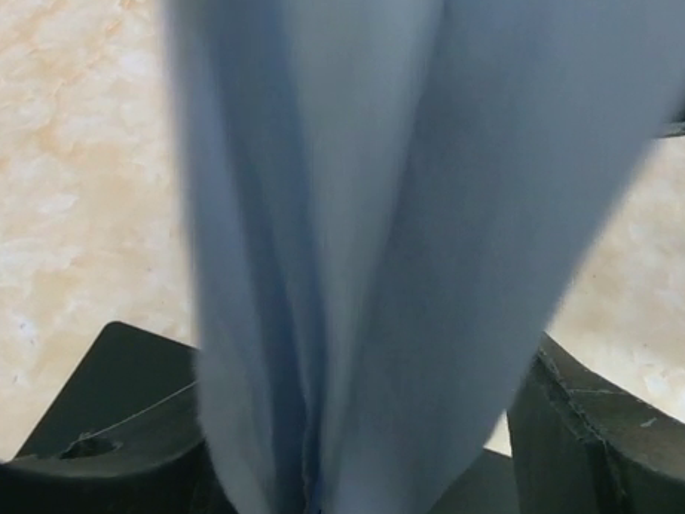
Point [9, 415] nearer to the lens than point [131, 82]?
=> Yes.
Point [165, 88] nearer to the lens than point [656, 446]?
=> No.
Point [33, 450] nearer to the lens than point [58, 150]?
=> Yes.
